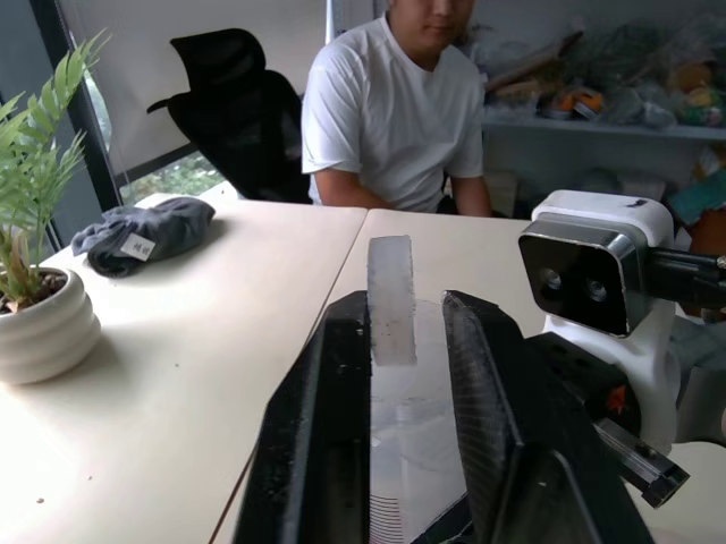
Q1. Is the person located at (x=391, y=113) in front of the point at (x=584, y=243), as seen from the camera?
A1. no

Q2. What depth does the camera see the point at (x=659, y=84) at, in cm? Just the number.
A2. 130.9

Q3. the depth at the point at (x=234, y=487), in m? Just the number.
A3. 0.304

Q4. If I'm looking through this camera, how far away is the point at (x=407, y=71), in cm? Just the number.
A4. 89.0

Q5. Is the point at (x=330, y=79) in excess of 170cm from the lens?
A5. no

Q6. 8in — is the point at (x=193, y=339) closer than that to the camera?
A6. no

